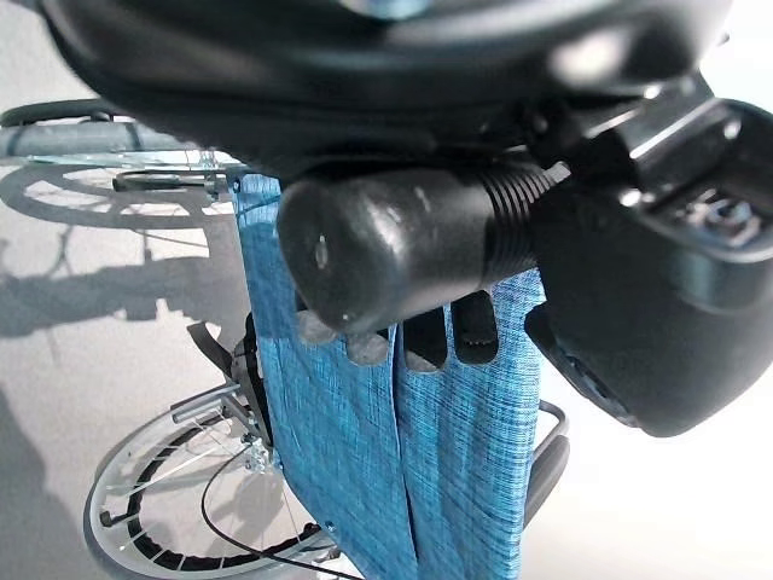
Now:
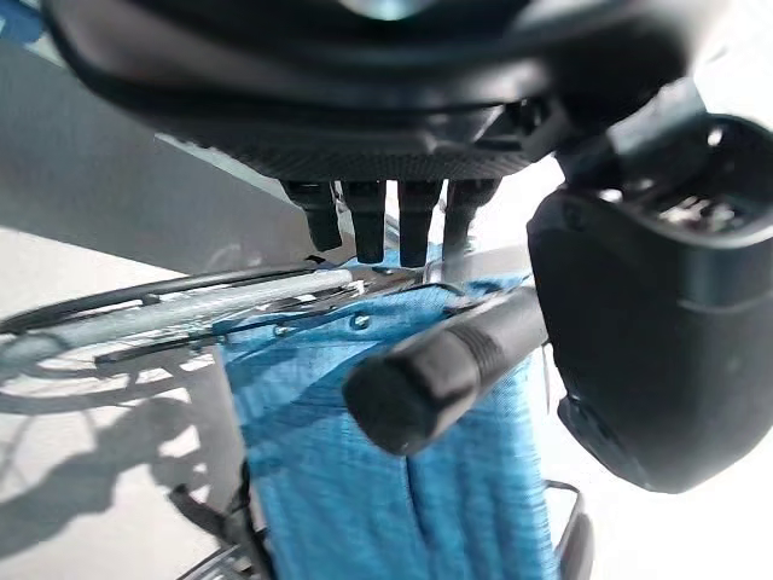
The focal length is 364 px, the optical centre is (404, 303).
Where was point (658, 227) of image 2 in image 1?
on the gripper
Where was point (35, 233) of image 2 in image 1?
hidden
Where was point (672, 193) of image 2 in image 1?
on the gripper
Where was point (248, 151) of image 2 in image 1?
on the gripper
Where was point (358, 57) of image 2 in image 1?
on the gripper
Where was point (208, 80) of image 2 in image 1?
on the gripper
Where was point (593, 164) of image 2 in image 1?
on the gripper
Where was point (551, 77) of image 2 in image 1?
on the gripper
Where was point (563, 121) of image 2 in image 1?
on the gripper
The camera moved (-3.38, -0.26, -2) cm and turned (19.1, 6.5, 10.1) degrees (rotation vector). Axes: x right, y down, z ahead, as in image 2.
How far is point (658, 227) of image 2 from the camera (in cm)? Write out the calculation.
In image 1: it moves with the camera, so can't triangulate
Depth by eye ≈ 5.3 cm
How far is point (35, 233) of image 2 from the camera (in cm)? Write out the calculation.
In image 1: hidden, so can't triangulate
Depth by eye ≈ 61.4 cm
